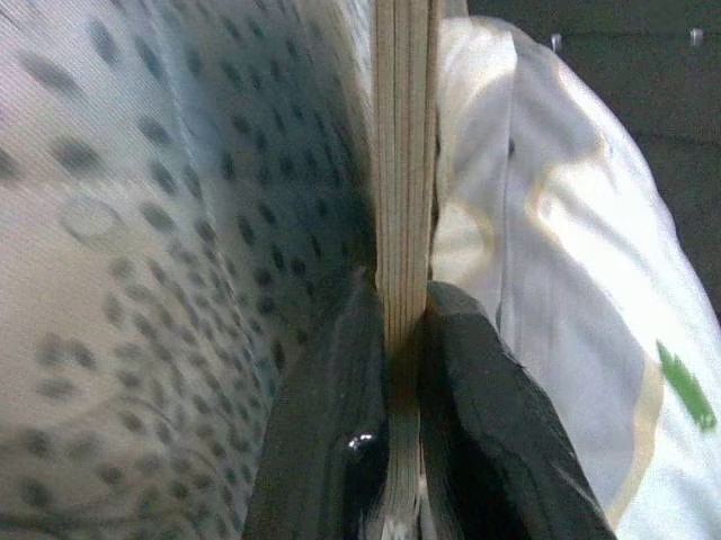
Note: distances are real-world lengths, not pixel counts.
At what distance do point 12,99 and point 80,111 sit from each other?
10mm

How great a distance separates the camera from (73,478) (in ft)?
0.25

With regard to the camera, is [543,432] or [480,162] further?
[480,162]

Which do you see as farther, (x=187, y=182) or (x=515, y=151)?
(x=515, y=151)

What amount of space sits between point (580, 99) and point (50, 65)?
414 millimetres

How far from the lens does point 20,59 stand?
73 mm

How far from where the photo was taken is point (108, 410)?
8.3cm

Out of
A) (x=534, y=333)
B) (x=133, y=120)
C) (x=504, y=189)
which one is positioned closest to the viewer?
(x=133, y=120)

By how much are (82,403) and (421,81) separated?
0.08m

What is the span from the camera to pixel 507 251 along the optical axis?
0.947ft

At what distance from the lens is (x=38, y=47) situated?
7.5 centimetres

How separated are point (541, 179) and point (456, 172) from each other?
78 mm

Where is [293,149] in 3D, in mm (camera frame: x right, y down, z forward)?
(-23, -39, 146)

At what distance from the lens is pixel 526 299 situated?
0.843ft

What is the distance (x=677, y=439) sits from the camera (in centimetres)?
20.8

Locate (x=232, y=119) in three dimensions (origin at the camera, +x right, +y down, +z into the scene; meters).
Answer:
(-0.036, -0.041, 0.123)

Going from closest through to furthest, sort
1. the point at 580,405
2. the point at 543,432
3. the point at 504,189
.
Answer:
the point at 543,432 < the point at 580,405 < the point at 504,189

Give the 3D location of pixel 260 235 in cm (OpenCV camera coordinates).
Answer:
(-2.9, -0.9, 12.6)

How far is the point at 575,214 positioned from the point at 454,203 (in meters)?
0.09

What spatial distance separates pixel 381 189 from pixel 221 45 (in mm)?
81

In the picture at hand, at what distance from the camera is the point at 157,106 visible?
3.89 inches

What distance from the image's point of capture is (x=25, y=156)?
73 millimetres

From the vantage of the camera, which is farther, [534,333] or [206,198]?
[534,333]
